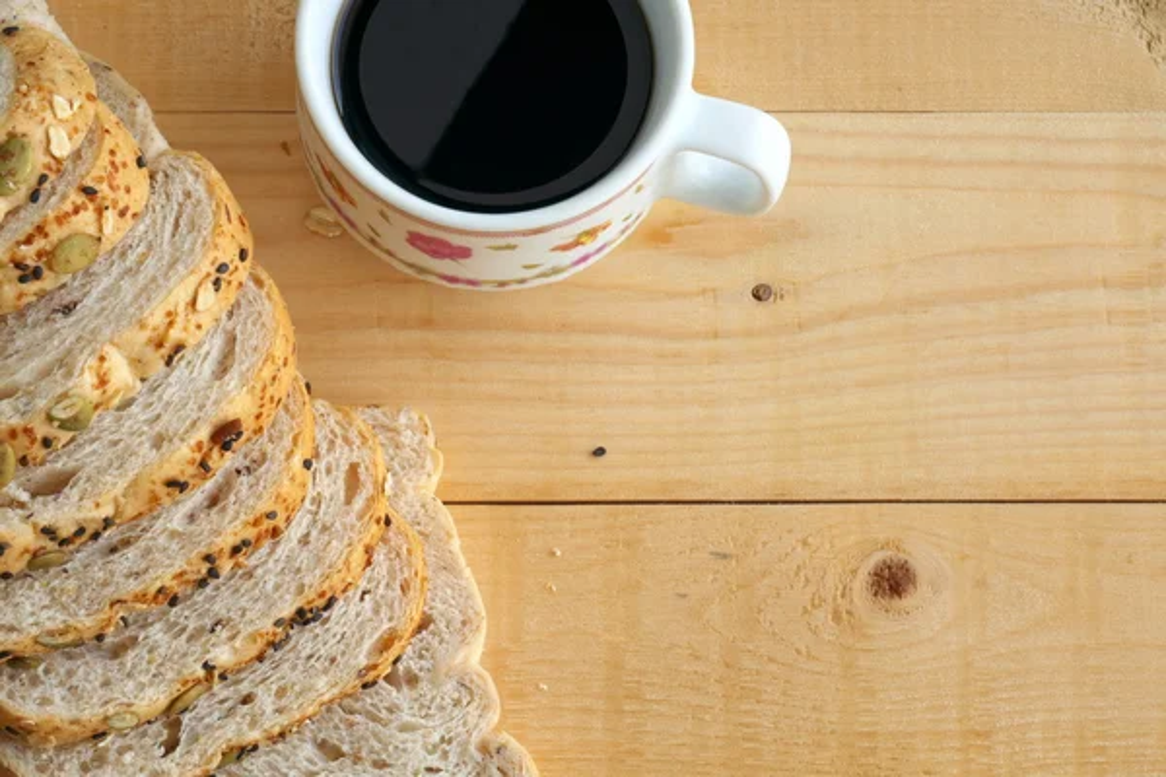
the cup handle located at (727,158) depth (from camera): 52.5 centimetres
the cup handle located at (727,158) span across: 2.5 centimetres
